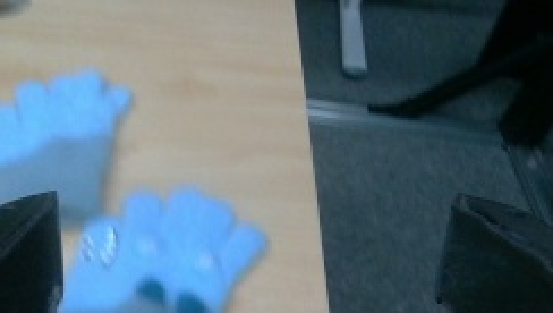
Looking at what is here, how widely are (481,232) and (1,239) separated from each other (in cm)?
7.7

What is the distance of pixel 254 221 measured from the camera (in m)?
0.268

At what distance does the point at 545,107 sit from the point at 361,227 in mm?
577

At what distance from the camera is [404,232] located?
1102 millimetres

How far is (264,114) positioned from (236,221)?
3.95 inches

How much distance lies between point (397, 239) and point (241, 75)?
804mm

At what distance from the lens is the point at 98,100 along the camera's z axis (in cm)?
30.3

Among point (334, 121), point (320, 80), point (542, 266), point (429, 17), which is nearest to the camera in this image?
point (542, 266)

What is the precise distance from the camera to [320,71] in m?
1.495

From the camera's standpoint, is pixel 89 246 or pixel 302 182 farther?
pixel 302 182

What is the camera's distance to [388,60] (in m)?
1.603

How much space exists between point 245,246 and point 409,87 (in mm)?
1341

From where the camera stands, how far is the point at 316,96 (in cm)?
140.2

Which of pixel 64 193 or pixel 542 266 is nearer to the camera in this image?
pixel 542 266

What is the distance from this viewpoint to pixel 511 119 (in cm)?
137.4

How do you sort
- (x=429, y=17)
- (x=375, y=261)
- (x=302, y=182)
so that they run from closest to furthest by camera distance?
(x=302, y=182) → (x=375, y=261) → (x=429, y=17)

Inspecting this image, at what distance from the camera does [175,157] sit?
0.962 ft

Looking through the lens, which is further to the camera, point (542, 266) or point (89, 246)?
point (89, 246)

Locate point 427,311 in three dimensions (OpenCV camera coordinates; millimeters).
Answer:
(283, 296, 965)

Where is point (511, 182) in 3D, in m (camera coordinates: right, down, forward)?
(0.559, 0.067, 1.284)

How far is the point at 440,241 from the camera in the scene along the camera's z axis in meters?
1.104

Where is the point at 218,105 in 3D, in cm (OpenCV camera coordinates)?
(-4.0, -3.4, 33.8)

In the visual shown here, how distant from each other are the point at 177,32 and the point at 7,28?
0.441 ft
